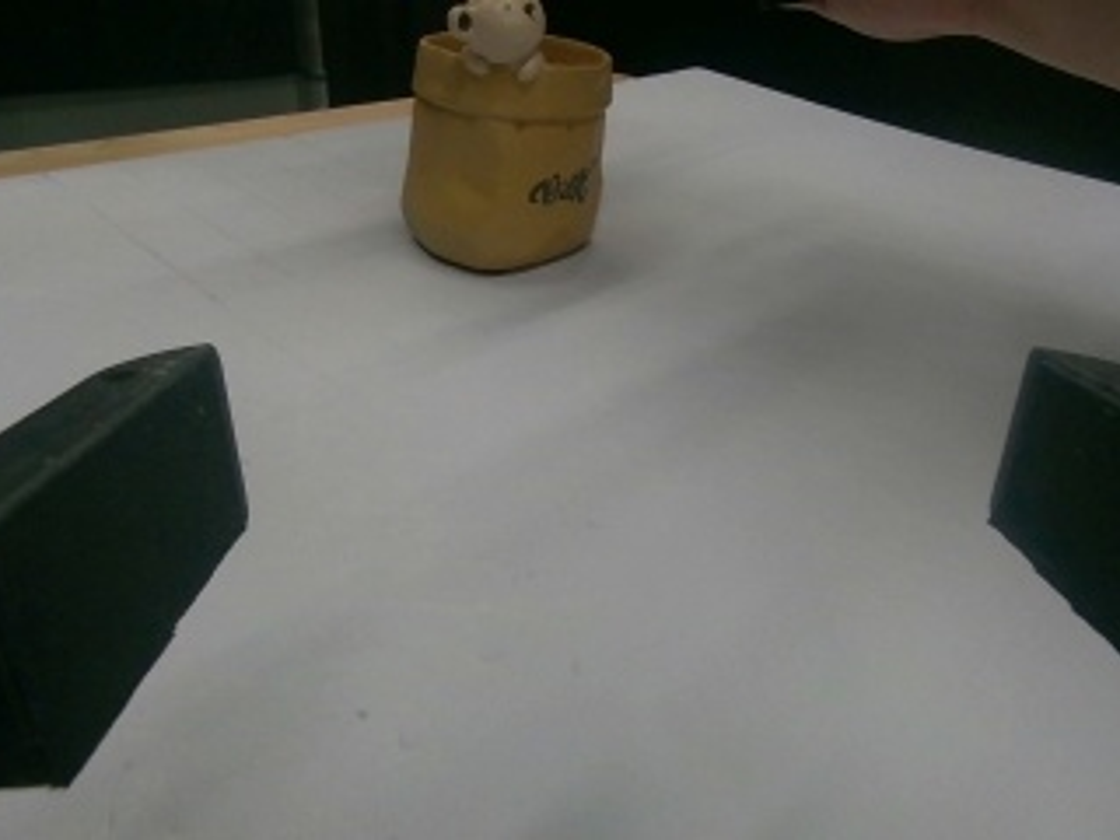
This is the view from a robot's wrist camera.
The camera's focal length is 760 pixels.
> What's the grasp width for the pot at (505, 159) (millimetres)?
74 mm
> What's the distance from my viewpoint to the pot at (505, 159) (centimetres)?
28.2 cm
